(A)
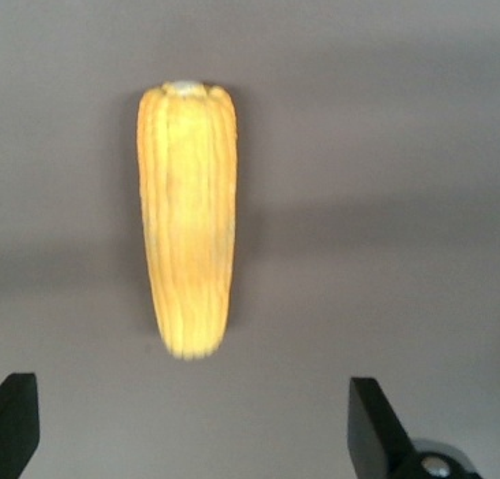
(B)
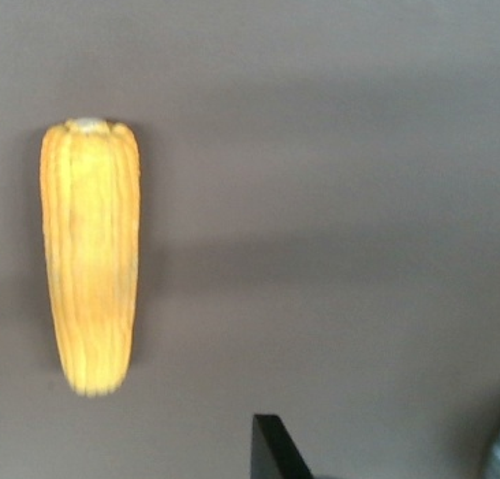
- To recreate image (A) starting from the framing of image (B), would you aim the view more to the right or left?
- Left
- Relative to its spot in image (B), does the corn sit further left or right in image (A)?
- Right
